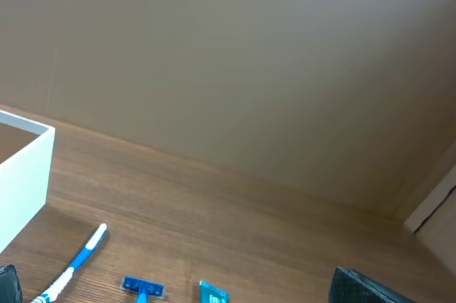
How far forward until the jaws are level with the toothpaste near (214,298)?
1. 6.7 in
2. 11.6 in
1. 6.7 in
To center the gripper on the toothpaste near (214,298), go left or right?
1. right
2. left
1. right
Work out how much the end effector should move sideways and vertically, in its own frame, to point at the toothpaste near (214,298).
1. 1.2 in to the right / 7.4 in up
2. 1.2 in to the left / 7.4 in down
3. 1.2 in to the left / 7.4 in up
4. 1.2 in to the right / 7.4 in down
4. 1.2 in to the right / 7.4 in down
